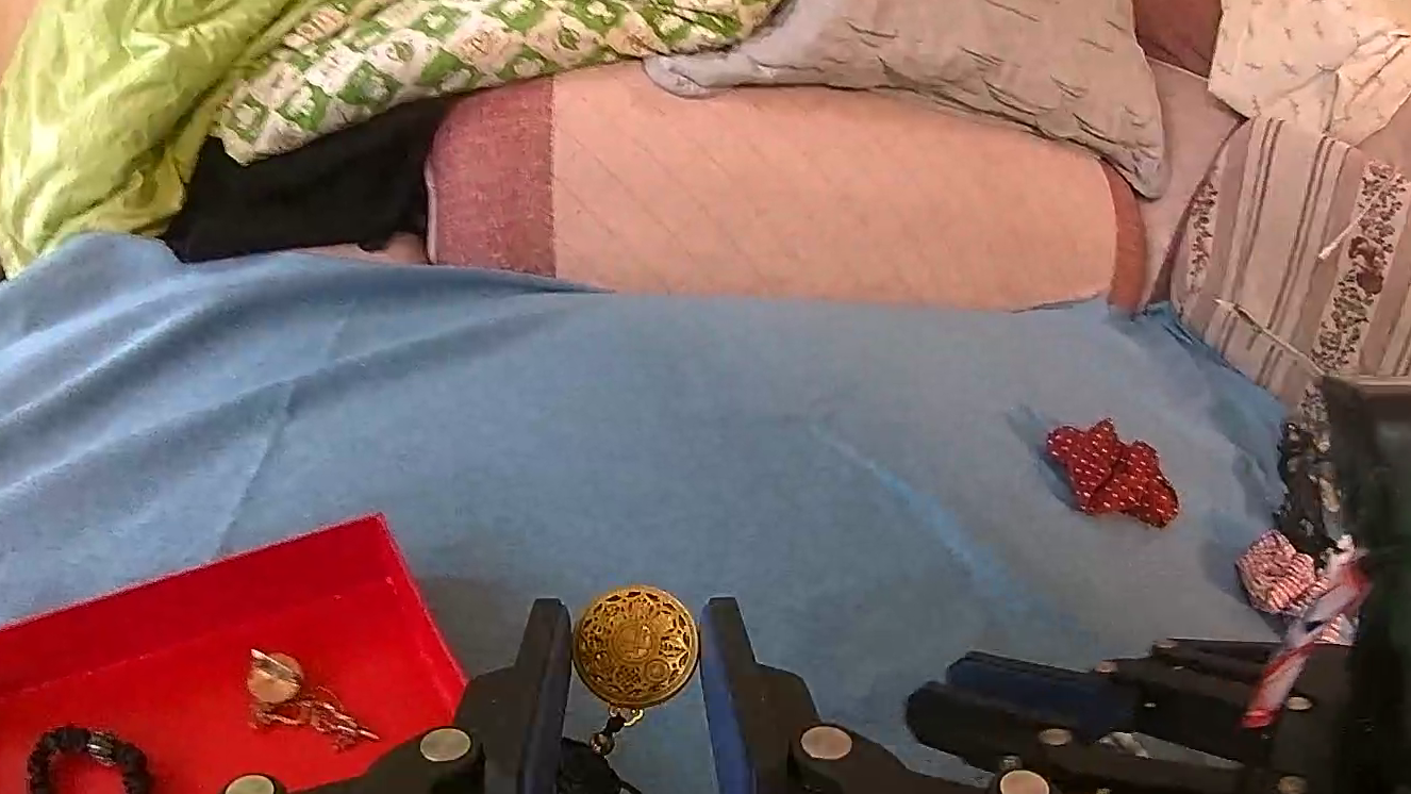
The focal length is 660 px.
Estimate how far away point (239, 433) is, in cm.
30.4
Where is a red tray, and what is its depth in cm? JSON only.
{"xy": [130, 662], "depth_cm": 18.7}
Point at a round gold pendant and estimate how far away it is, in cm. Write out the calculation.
Position in the image: (638, 643)
Opposite edges: (636, 586), (636, 709)
Apparent size = 709 - 586 = 123 px
Physical size ~ 2.3 cm
Distance from the camera = focal length * physical size / apparent size = 660 * 2.3 / 123 = 12.3 cm
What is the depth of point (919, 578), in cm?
28.1
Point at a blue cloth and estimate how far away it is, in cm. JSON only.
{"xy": [112, 417], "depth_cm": 28.8}
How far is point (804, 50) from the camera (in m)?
0.453
